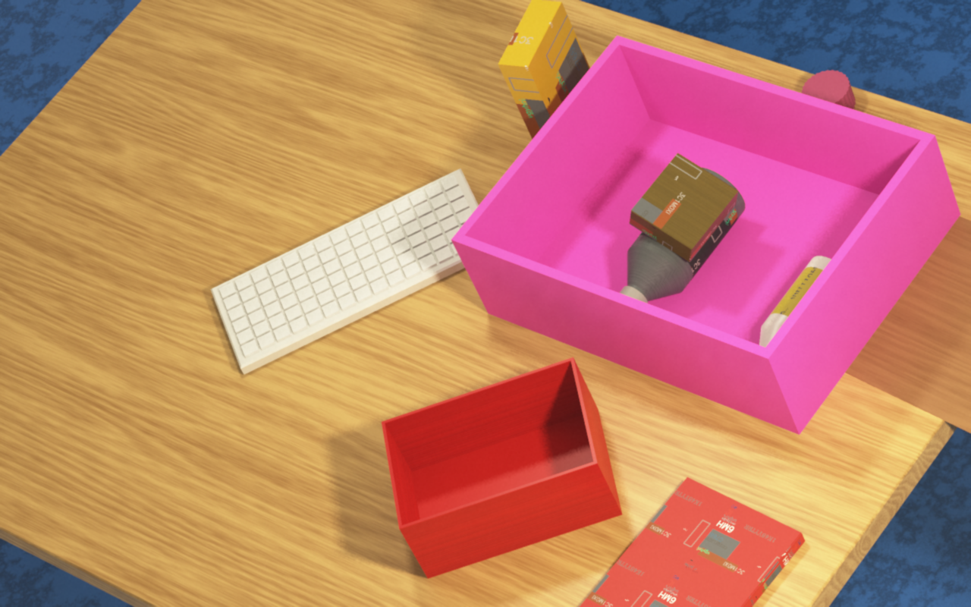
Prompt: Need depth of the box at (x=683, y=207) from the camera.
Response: About 11 feet.

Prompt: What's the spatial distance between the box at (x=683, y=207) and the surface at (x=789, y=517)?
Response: Approximately 1 foot.

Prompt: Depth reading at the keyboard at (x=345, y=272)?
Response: It's roughly 11 feet from the lens.

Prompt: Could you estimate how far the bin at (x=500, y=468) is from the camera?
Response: The depth is 11 feet.

